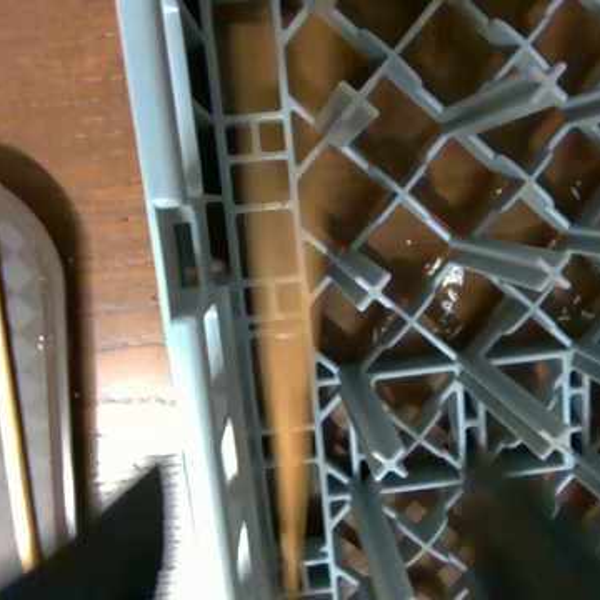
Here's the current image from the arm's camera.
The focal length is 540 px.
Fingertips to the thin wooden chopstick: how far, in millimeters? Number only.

212

